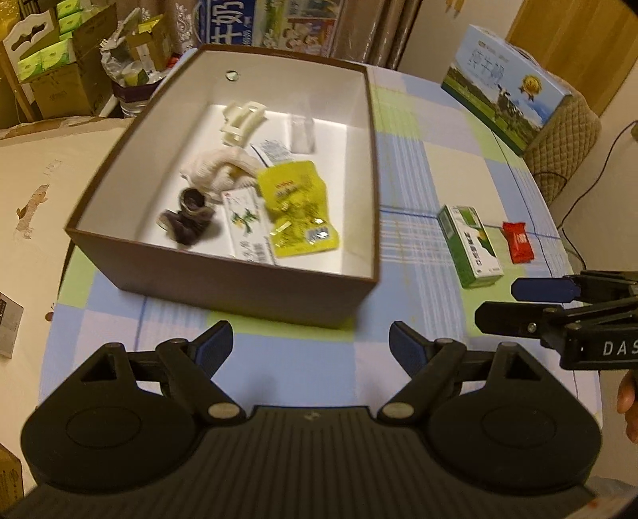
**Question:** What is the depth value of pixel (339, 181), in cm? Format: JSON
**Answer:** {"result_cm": 39.5}

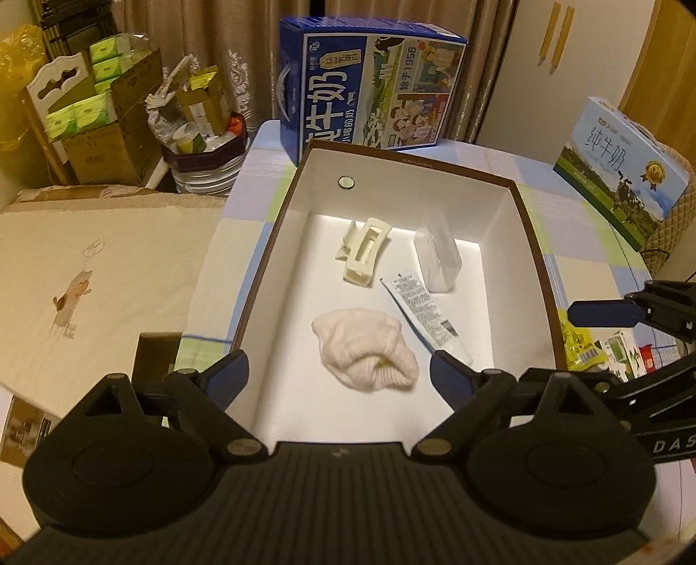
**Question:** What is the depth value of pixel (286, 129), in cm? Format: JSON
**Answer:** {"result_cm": 47.4}

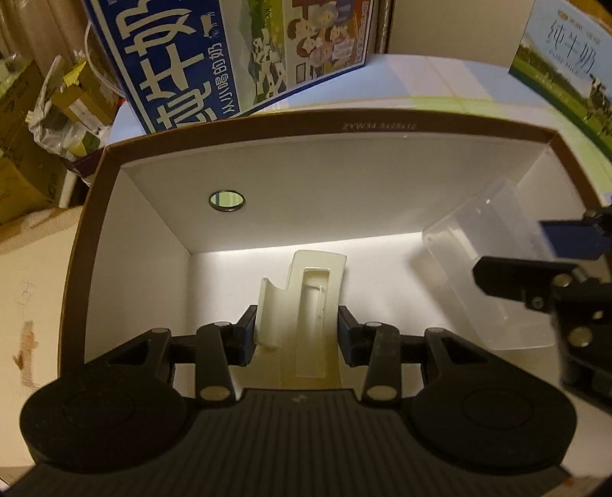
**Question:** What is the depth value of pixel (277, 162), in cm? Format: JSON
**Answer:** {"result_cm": 12.7}

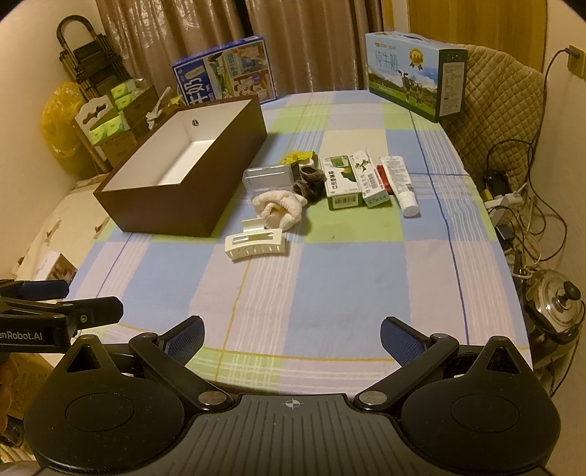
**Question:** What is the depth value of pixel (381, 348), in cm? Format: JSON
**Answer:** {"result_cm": 29.0}

